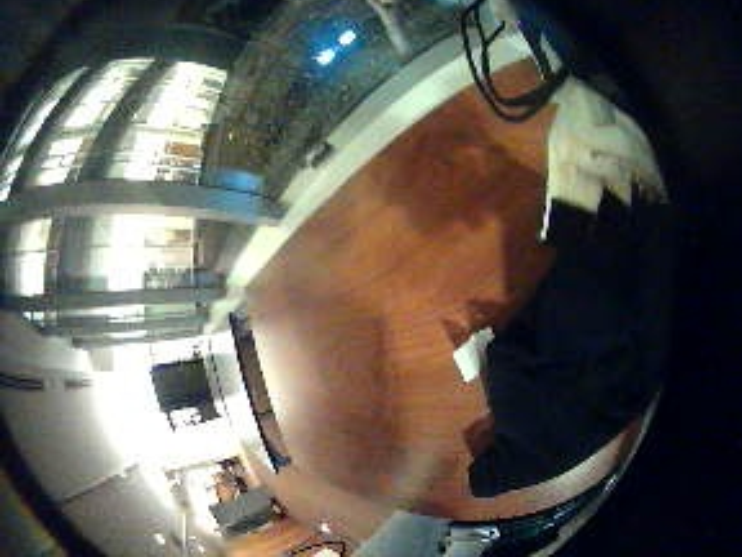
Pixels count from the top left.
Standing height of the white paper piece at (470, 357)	33mm.
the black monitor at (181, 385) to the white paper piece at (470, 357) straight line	5183mm.
